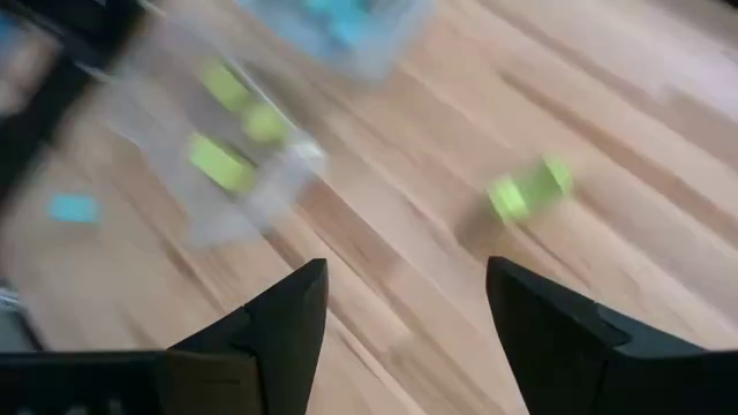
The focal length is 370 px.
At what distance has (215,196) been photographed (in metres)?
0.419

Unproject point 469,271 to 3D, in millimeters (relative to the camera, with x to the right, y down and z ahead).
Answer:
(82, 56, 332)

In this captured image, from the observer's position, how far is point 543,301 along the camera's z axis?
0.253ft

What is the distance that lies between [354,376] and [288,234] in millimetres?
153

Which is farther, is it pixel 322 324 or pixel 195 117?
pixel 195 117

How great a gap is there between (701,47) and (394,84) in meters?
0.248

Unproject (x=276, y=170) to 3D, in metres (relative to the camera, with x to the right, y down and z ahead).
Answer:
(-0.107, -0.041, 0.398)

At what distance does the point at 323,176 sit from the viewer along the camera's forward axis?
0.380 meters

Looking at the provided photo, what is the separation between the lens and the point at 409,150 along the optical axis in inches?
14.02

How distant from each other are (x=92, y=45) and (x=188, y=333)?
1.222ft

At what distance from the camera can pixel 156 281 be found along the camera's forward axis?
0.435 metres

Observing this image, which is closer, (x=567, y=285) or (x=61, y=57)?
(x=567, y=285)

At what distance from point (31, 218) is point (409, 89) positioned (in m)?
0.542

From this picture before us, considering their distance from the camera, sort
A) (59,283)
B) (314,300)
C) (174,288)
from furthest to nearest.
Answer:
(59,283)
(174,288)
(314,300)

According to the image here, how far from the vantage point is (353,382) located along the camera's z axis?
35.6cm

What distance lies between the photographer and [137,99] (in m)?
0.465

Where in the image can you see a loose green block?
(529,189)

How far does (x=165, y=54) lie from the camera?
1.498 ft
